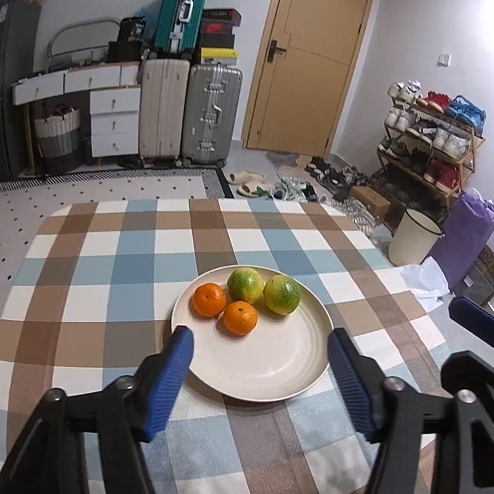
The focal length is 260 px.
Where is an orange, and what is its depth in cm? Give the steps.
Pixel: (240, 318)
Edges: (224, 313), (256, 323)
Size in the image = √((256 − 224)² + (323 − 313)²) = 34 px
Real size ≈ 4.0 cm
Depth = focal length × real size ÷ size in the image = 260 × 4.0 ÷ 34 = 30.6 cm
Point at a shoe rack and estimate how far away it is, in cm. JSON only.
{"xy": [467, 163], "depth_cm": 114.1}
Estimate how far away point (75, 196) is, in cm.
124.9
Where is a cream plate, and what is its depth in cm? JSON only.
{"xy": [271, 364], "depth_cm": 29.7}
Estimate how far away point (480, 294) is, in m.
1.126
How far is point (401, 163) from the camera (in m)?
1.484
